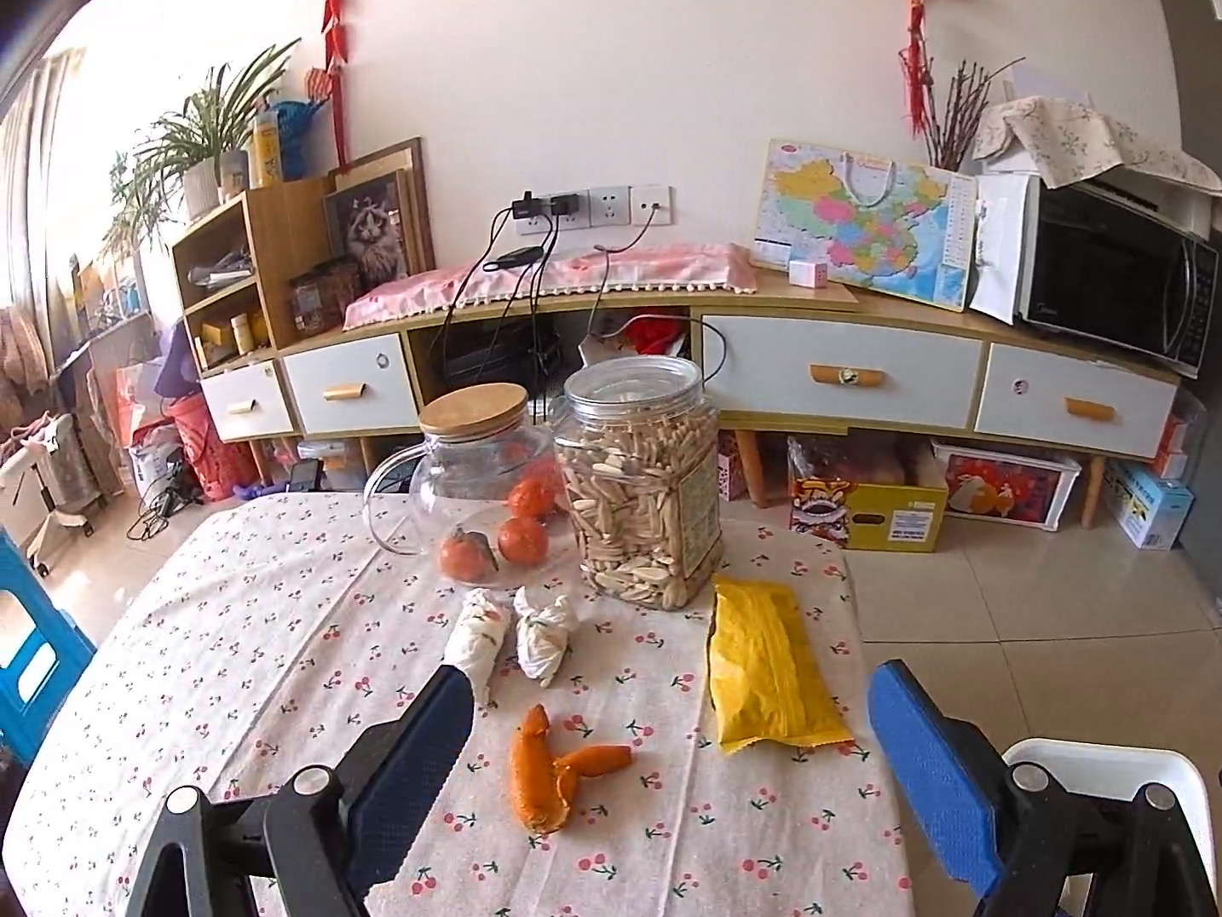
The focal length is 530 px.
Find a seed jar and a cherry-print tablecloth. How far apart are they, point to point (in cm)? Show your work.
Seed jar: pixel (640, 494), depth ~ 32.4 cm
Cherry-print tablecloth: pixel (255, 648), depth ~ 32.4 cm
Difference in the image plane ~ 34.5 cm
Depth difference = 32.4 - 32.4 = 0.0 cm
Distance = sqrt(difference in the image plane**2 + depth difference**2) = sqrt(34.5**2 + 0.0**2) = 34.5 cm
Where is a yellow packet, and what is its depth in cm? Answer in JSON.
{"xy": [768, 677], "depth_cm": 28.7}
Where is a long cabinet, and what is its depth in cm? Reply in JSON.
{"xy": [768, 375], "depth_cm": 82.7}
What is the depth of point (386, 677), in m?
0.32
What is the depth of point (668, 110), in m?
0.80
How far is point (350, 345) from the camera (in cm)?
87.5
